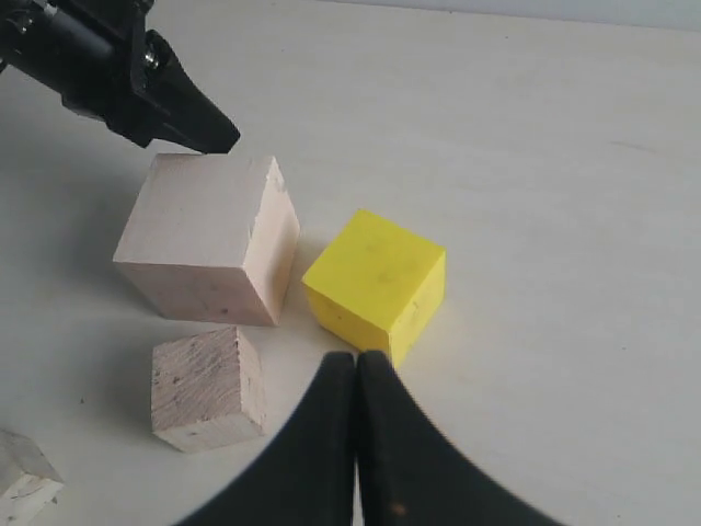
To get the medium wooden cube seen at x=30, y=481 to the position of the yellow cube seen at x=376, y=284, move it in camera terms 18.7cm to the right, 10.6cm up and 0.5cm forward.
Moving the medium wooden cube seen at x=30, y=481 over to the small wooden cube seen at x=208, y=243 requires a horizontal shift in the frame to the right.
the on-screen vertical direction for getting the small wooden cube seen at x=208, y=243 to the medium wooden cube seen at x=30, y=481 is down
